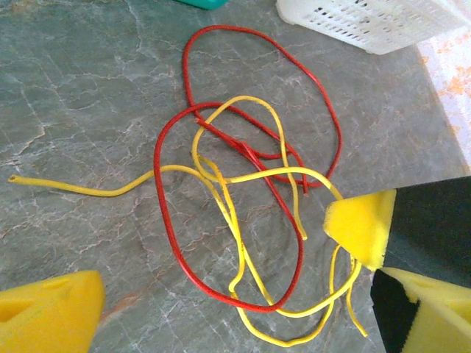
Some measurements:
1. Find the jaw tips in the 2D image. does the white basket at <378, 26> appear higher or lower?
higher
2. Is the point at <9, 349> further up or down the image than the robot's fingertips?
down
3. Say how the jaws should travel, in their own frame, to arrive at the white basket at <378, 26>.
0.149 metres to the right, 0.084 metres up, 0.273 metres forward
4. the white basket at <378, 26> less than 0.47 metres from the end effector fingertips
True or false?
true
